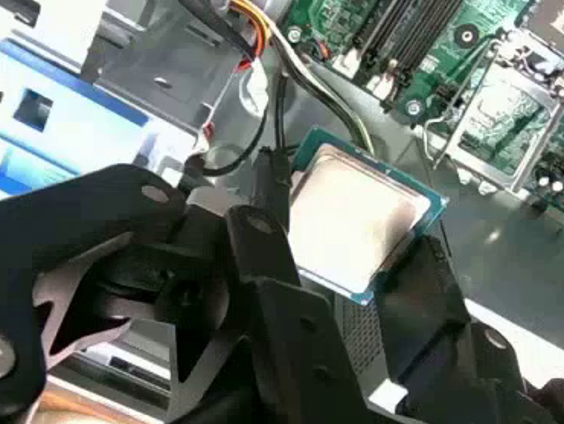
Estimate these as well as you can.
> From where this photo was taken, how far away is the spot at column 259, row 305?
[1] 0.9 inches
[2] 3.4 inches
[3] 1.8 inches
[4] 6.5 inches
2
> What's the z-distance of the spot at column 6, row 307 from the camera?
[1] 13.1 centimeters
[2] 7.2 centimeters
2
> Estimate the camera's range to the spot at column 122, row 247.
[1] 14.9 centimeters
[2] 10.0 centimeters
2
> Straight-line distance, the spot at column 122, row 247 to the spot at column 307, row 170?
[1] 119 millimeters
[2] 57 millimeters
2
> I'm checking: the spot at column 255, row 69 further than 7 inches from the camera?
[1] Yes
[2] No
1
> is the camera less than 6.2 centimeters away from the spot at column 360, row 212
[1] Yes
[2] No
2
